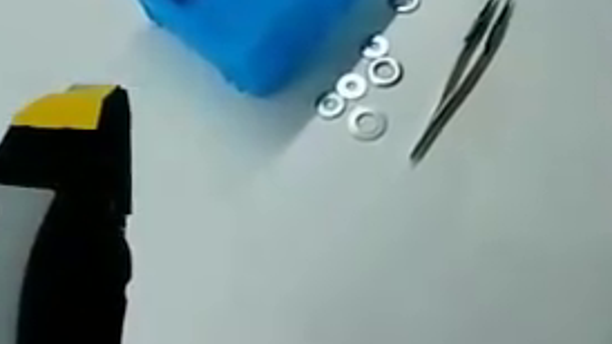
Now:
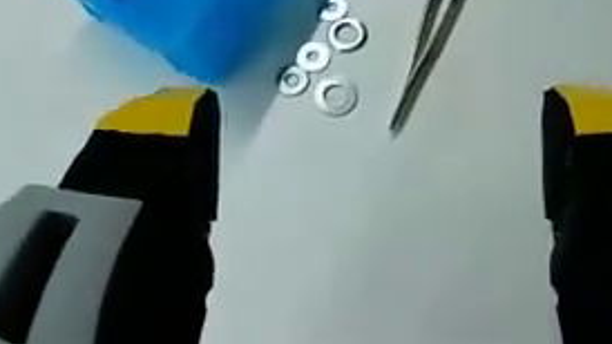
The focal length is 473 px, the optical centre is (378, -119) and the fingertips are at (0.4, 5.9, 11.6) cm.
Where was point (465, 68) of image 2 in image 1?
[488, 112]
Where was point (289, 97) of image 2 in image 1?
[325, 119]
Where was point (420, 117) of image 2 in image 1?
[440, 150]
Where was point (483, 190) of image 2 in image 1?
[491, 220]
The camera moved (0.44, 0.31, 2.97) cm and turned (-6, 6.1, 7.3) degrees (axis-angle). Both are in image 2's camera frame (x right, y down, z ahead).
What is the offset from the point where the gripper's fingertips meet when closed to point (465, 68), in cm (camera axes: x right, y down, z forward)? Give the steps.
In image 1: (488, 112)
Lens distortion: too large to triangulate
Depth by eye ≈ 20.5 cm
Right of the camera ≈ 4.0 cm
Down from the camera ≈ 8.7 cm
From the fingertips = (right, down, depth) - fingertips = (4.0, 8.7, 20.5) - (0.4, 5.9, 11.6) = (3.6, 2.8, 8.9) cm
Between the fingers? no
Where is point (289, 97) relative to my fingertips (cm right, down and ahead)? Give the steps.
In image 1: (325, 119)
Lens distortion: too large to triangulate
Depth by eye ≈ 20.0 cm
Right of the camera ≈ -4.1 cm
Down from the camera ≈ 10.0 cm
From the fingertips = (right, down, depth) - fingertips = (-4.1, 10.0, 20.0) - (0.4, 5.9, 11.6) = (-4.5, 4.1, 8.4) cm
Between the fingers? no
